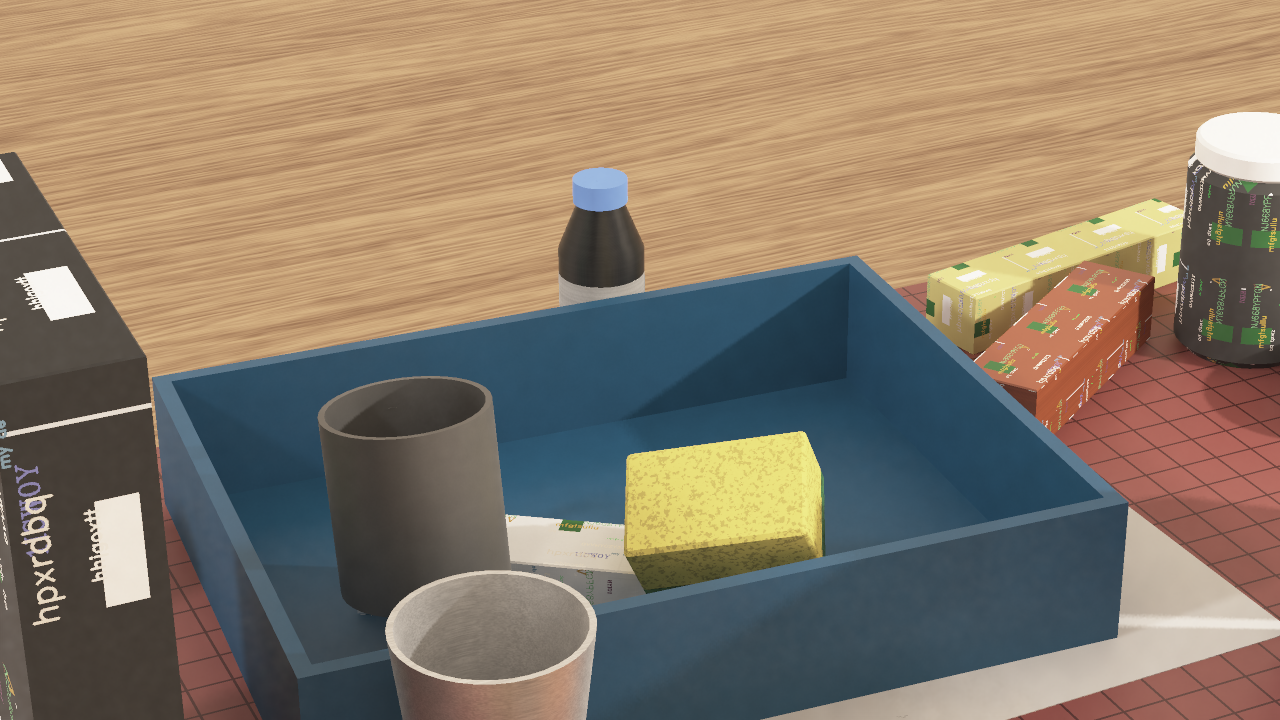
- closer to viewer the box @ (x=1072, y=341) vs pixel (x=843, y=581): pixel (x=843, y=581)
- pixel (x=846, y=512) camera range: 4.6 feet
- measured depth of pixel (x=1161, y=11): 14.7 feet
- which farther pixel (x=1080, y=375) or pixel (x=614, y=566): pixel (x=1080, y=375)
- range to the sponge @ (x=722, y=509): 4.1 feet
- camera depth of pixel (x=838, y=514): 4.6 feet
